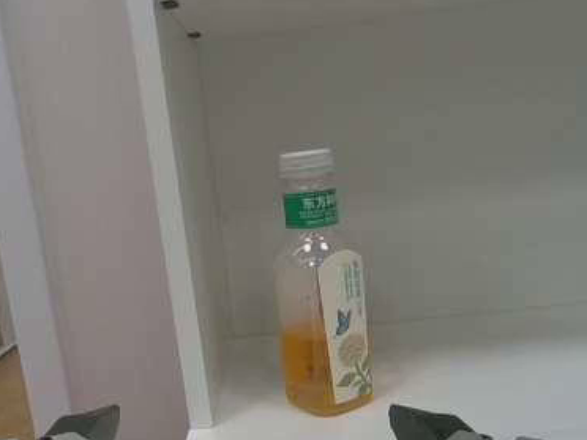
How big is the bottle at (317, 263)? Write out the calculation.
Actual size: about 20.1 cm
Edge pixels: (308, 151), (331, 414)
Size in the image = sqrt((331 - 308)^2 + (414 - 151)^2) = 264 px
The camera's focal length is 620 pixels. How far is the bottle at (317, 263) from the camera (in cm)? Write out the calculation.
Distance from the camera = focal length * actual size / size in the image = 620 * 20.1 / 264 = 47.2 cm
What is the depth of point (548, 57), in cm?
63.3
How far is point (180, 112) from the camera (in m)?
0.498
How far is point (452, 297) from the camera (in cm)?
69.3
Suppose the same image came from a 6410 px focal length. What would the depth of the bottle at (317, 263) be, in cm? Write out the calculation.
Distance from the camera = focal length * actual size / size in the image = 6410 * 20.1 / 264 = 488.0 cm
